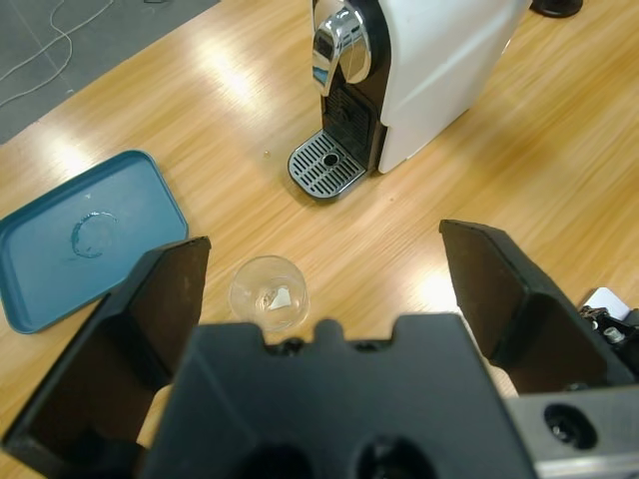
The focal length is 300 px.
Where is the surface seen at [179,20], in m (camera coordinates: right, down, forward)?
(-0.747, -1.213, 1.484)

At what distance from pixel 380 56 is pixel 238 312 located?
0.29 metres

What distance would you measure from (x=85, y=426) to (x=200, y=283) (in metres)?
0.06

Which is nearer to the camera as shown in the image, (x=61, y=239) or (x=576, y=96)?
(x=61, y=239)

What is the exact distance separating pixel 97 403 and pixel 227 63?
51.5 centimetres

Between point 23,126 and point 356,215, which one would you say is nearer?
point 356,215

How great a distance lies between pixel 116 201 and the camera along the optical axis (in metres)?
0.39

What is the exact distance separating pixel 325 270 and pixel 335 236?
47 mm

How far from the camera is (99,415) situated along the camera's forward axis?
6.6cm

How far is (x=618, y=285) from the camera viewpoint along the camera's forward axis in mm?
344

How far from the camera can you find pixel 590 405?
47 mm

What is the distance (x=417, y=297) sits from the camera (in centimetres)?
34.9

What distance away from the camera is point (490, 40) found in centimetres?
28.8

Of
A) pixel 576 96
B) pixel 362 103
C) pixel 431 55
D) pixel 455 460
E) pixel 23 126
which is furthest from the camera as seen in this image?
pixel 23 126

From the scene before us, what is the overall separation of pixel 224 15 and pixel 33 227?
1.399ft

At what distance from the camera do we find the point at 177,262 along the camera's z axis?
9.6 cm

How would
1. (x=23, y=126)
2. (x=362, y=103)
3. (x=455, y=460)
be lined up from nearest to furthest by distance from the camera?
(x=455, y=460)
(x=362, y=103)
(x=23, y=126)

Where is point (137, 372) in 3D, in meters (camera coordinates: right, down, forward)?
(-0.051, 0.031, 0.080)

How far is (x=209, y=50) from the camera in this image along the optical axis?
1.497 ft

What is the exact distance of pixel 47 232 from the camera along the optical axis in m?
0.38

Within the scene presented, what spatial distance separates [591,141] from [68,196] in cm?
71.3

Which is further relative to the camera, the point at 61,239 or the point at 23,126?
the point at 23,126

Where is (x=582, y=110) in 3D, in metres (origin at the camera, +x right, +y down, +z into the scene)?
(0.364, -0.211, 0.411)
